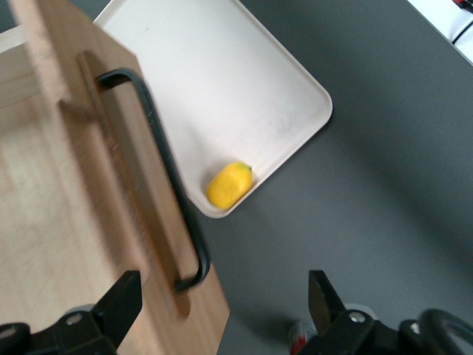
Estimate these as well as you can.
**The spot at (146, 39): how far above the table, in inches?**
0.0

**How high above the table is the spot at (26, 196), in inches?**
9.4

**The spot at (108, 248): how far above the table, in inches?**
12.4

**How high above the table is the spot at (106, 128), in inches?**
11.3

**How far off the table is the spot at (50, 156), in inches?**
9.3

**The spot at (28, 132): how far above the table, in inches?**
9.3

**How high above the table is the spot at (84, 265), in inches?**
9.4

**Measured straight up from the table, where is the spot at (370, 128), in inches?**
0.0

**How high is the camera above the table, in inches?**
18.0

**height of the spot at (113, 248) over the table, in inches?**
12.3

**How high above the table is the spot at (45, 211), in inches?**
9.4

